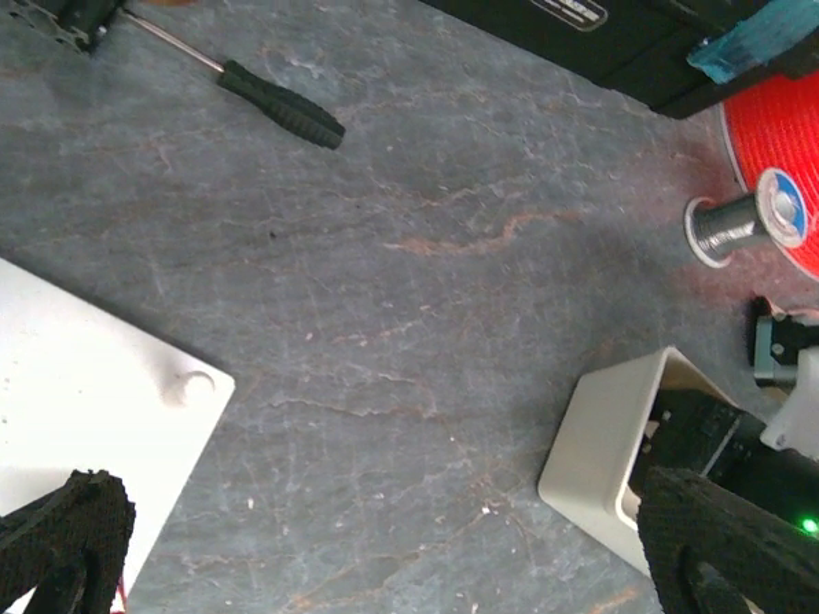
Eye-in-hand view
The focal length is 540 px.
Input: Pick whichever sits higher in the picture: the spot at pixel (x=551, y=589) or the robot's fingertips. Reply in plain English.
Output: The robot's fingertips are higher in the picture.
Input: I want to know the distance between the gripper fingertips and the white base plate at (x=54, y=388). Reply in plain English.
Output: approx 7.7 in
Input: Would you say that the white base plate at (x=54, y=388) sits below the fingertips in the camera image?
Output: No.
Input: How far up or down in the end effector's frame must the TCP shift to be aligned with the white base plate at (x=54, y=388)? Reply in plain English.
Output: Shift 1.9 in down.
